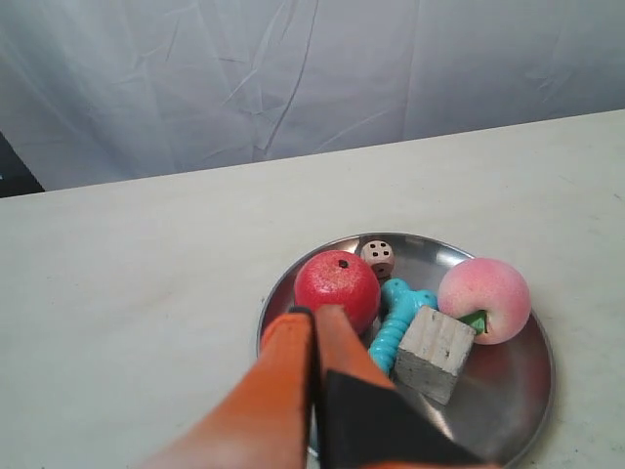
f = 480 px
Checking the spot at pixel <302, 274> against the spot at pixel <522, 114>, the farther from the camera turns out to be the spot at pixel <522, 114>.
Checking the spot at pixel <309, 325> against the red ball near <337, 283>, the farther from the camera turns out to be the red ball near <337, 283>.
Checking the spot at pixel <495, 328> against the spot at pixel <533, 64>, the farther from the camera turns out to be the spot at pixel <533, 64>.
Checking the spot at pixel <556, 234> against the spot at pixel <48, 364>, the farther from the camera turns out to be the spot at pixel <556, 234>.
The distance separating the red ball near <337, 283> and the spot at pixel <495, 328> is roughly 5.8 inches.
